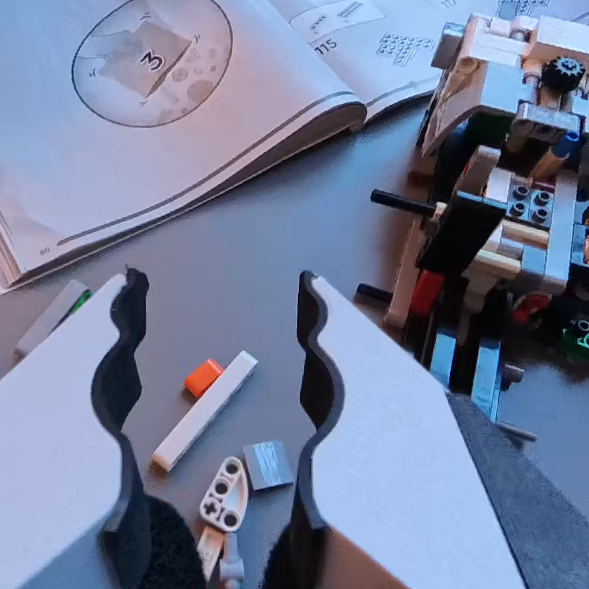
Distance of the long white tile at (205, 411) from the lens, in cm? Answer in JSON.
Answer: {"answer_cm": 19.3}
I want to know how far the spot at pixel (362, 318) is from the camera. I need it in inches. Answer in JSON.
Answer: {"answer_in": 4.7}
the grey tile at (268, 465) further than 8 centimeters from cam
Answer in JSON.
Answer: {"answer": true}
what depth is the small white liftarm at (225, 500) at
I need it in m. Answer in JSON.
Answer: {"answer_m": 0.178}
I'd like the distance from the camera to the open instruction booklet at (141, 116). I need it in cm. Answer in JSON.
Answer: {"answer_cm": 26.4}
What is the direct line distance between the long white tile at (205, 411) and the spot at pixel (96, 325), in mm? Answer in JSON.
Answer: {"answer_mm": 95}
